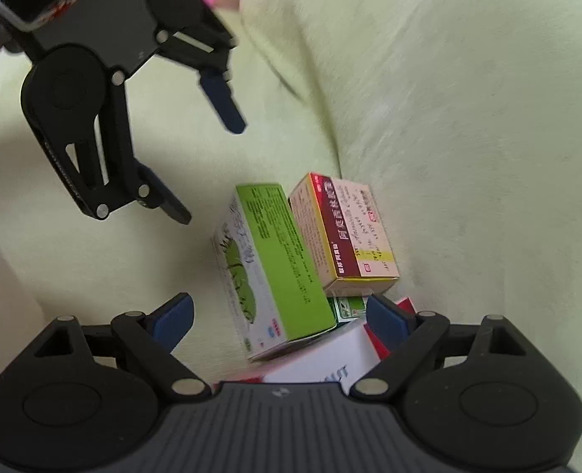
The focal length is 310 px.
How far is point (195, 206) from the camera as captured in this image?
315mm

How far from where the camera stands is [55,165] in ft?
0.36

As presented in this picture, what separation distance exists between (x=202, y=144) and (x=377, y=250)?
0.793ft

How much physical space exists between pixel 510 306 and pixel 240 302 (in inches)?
8.08

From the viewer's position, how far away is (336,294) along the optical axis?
269 mm

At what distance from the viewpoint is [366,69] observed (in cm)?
32.2

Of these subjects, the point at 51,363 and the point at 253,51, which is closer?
the point at 51,363

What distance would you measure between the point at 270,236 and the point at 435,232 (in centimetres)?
13.5

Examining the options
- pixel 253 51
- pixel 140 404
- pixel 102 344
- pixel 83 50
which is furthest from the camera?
pixel 253 51

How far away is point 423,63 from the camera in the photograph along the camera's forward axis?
248 millimetres

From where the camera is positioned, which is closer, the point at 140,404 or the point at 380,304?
the point at 140,404

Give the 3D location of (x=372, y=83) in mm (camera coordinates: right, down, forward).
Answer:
(92, -170, 315)

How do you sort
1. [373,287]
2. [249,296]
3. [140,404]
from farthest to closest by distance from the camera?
[373,287]
[249,296]
[140,404]

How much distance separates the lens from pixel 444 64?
22.4 cm

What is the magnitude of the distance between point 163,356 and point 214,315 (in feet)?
0.66

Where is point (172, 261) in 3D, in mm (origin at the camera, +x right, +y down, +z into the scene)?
(-108, 23, 273)

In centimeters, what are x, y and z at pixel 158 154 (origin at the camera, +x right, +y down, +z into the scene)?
(-15.2, -9.3, 33.1)

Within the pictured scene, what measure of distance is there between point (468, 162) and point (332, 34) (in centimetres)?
28.3

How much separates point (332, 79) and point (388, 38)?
10.7cm

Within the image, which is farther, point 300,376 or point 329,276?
point 329,276

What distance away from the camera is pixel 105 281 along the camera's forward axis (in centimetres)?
23.8

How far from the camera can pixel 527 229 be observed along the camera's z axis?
16.6 centimetres

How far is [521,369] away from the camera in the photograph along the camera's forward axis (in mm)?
53
